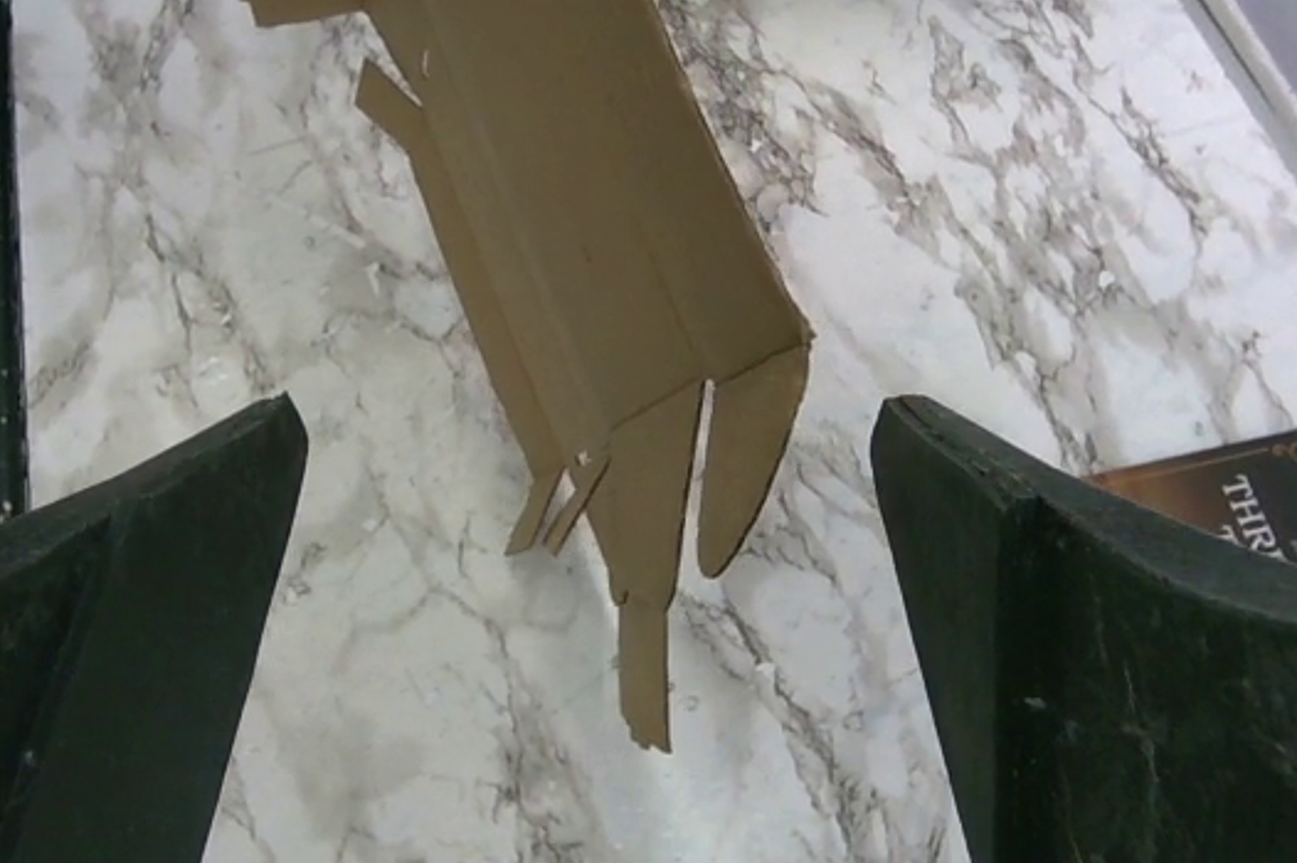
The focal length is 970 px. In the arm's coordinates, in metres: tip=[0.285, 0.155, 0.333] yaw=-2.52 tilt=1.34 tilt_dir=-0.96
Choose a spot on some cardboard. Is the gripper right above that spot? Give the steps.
Cardboard: pixel (612, 272)
Where the gripper would land: (568, 648)
Offset right in the picture ≈ 0.007 m
Offset up in the picture ≈ 0.056 m
Picture right, in the arm's axes = (cos(yaw), sin(yaw)) = (cos(-2.52), sin(-2.52)) = (-0.813, -0.582)
Picture up, in the arm's axes = (-sin(yaw), cos(yaw)) = (0.582, -0.813)
Move = offset right × picture right + offset up × picture up = 0.007 × (-0.813, -0.582) + 0.056 × (0.582, -0.813) = (0.027, -0.050) m
New position = tip + move = (0.285, 0.155) + (0.027, -0.050) = (0.312, 0.105) m
Distance to move = √(0.027² + (-0.050)²) = 0.057 m
Lined up (within 0.02 m)? 0.057 ≥ 0.02, so no
